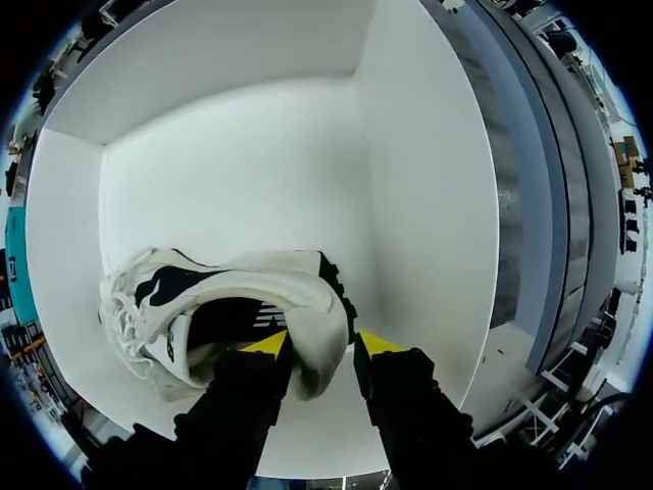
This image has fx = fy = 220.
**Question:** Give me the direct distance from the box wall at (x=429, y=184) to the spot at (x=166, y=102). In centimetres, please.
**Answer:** 27.9

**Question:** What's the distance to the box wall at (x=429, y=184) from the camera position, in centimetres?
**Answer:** 9.6

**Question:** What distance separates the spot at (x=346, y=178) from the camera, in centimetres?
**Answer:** 18.8

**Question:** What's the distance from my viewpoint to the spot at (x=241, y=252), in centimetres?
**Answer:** 19.1

